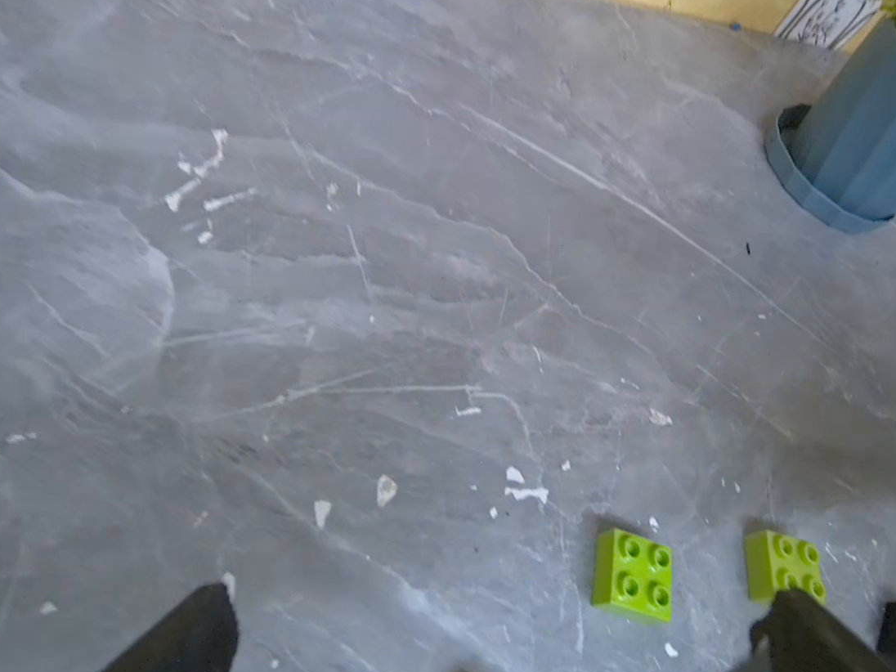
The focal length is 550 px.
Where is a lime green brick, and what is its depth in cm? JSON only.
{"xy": [782, 559], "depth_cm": 29.0}
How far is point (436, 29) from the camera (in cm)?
43.8
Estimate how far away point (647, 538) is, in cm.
28.8
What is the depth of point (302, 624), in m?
0.223
